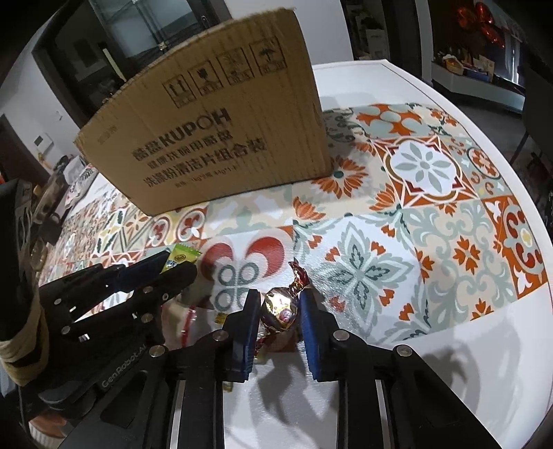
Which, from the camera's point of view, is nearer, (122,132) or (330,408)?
(330,408)

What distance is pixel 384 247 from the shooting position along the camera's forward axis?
5.54 inches

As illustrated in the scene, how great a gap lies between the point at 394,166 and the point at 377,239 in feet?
0.272

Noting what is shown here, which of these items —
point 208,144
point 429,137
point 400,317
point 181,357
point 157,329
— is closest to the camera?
point 181,357

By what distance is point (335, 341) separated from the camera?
0.071 metres

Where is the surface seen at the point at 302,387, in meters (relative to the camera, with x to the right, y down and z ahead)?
(0.014, 0.094, 0.110)

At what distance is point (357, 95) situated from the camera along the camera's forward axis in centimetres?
26.5

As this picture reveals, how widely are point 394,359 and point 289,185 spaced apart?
0.168m

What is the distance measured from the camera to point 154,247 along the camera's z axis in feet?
0.702

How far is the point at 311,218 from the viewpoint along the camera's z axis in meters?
0.171

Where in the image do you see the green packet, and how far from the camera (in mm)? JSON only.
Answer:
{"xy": [181, 254], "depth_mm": 159}

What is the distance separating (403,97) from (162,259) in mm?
384

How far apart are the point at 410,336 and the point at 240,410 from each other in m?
0.123

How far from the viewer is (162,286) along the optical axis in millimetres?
118

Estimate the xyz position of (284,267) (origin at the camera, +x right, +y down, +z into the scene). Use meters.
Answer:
(0.003, 0.022, 0.156)

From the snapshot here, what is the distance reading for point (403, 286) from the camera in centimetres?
12.3

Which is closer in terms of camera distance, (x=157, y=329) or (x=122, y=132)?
(x=157, y=329)

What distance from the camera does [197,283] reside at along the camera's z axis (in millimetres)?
171

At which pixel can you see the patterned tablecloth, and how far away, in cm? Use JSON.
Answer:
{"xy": [415, 214], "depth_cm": 14.5}
